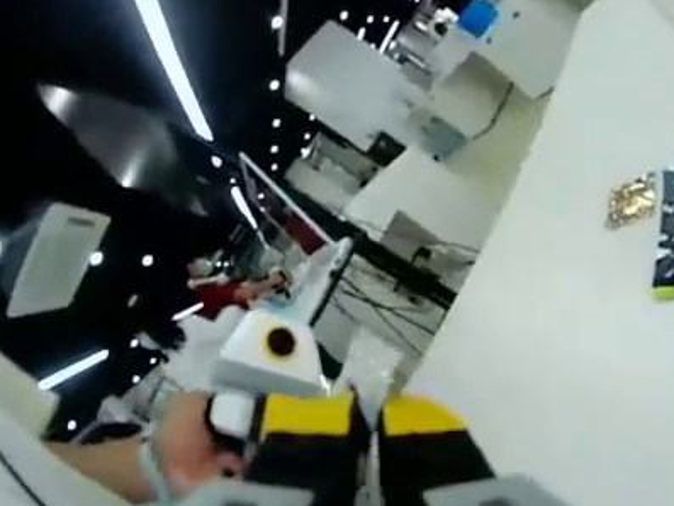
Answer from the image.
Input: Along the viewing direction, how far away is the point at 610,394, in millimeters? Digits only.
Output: 197
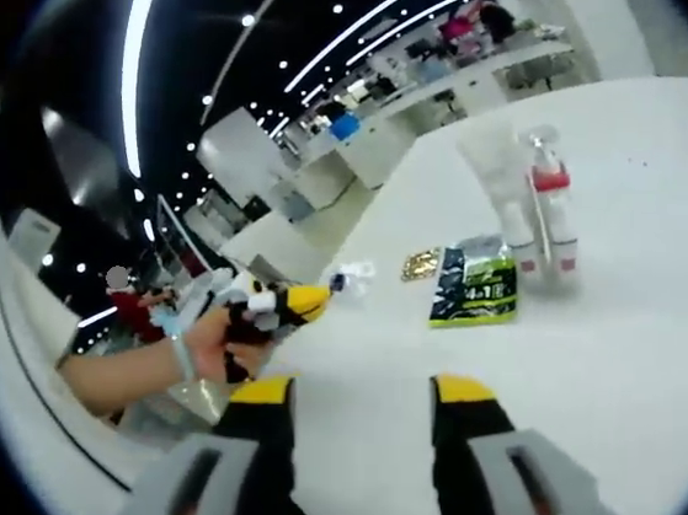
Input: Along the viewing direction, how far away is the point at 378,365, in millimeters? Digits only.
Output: 322
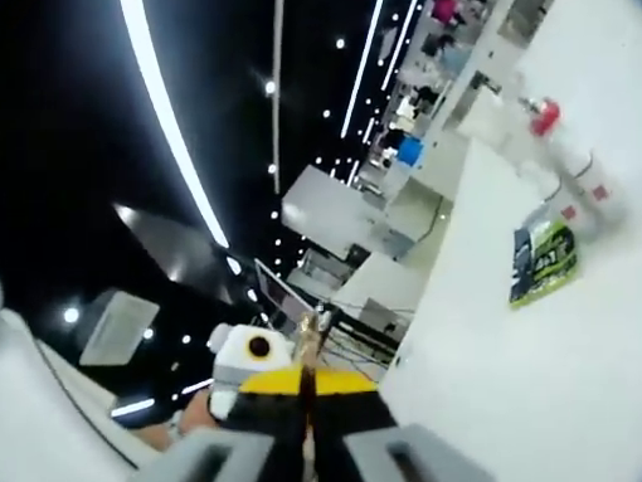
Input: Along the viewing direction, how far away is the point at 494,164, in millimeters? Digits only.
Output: 548
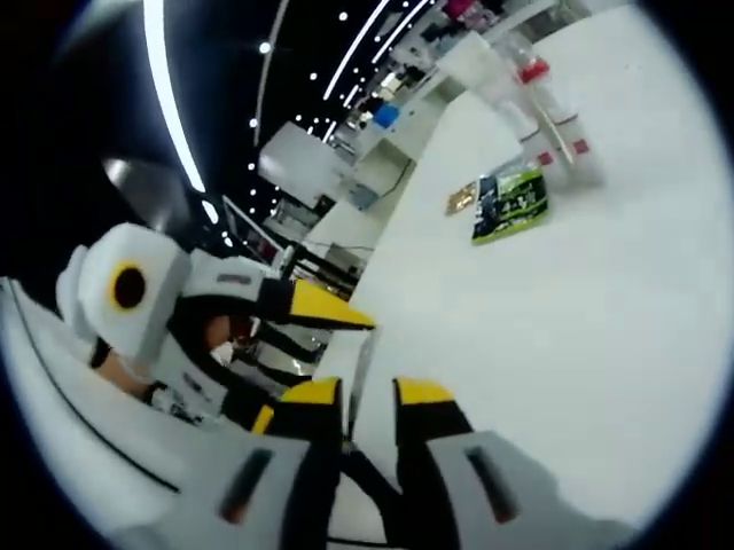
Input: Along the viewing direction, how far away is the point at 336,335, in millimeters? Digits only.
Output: 531
